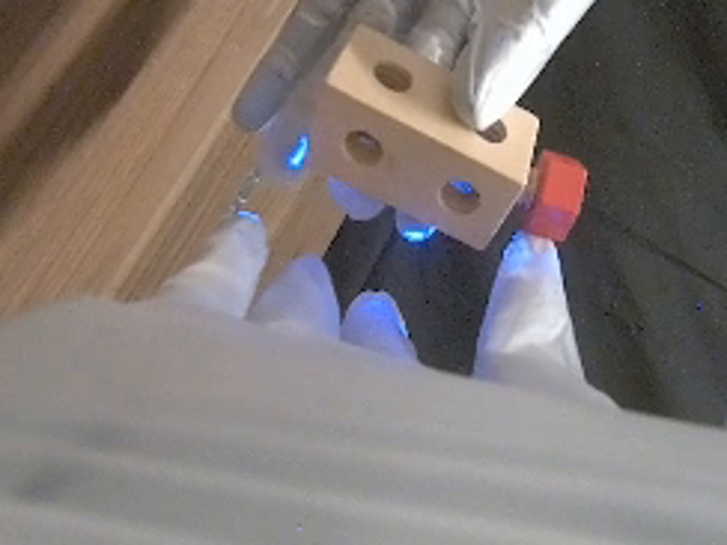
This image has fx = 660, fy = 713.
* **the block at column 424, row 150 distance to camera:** 7.8 in
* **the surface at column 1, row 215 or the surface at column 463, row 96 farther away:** the surface at column 1, row 215
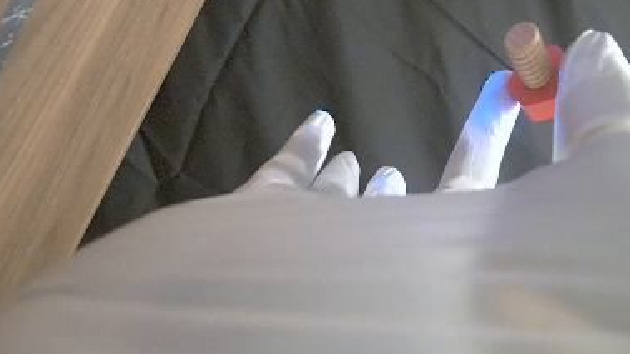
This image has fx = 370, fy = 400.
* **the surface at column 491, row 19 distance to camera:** 20.7 in
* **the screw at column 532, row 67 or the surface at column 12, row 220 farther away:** the surface at column 12, row 220
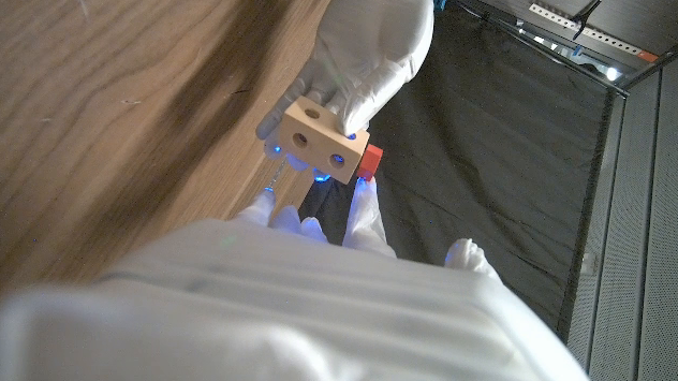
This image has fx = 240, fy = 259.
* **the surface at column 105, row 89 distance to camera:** 6.2 in
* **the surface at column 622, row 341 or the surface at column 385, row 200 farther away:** the surface at column 622, row 341
